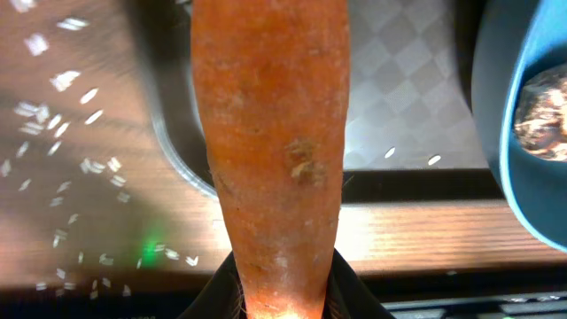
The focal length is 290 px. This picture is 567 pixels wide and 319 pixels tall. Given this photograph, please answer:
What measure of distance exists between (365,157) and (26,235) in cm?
19.5

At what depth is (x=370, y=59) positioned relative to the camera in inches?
4.59

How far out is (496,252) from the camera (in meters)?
0.204

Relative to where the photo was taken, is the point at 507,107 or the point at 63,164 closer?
the point at 507,107

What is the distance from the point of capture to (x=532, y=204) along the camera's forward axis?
124 millimetres

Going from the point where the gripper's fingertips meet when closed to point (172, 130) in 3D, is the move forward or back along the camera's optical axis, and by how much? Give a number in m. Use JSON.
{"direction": "forward", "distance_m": 0.034}

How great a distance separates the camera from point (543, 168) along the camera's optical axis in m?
0.134

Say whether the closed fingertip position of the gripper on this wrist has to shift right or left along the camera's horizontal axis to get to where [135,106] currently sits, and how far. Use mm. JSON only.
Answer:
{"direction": "left", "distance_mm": 63}

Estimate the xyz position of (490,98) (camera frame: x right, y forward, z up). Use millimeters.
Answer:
(62, 87, 19)

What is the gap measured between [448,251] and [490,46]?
15.8 cm

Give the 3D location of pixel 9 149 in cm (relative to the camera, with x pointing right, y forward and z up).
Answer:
(-12.7, 13.1, 0.5)

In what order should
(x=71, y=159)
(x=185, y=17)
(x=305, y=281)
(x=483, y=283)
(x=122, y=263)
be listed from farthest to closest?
(x=483, y=283) → (x=122, y=263) → (x=71, y=159) → (x=185, y=17) → (x=305, y=281)

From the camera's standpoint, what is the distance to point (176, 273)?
0.626 feet

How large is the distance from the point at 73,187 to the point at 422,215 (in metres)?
0.196

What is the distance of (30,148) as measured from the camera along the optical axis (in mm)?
131

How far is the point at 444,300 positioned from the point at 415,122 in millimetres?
160

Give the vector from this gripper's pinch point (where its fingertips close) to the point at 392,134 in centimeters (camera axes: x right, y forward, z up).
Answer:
(5.2, 4.3, 4.6)

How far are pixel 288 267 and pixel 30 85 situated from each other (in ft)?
0.419

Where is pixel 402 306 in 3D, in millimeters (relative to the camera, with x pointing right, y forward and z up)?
(88, 215, -110)

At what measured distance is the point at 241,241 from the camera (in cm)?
6.4

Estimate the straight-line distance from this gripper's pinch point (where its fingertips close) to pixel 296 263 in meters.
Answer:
0.033

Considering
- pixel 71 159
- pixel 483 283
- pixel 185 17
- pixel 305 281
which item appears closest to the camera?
pixel 305 281

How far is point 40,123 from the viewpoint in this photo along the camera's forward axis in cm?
12.5

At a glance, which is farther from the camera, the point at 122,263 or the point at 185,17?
the point at 122,263

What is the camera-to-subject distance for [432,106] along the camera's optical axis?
13.1cm

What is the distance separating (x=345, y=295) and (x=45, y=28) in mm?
134

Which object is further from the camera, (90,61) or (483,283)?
(483,283)
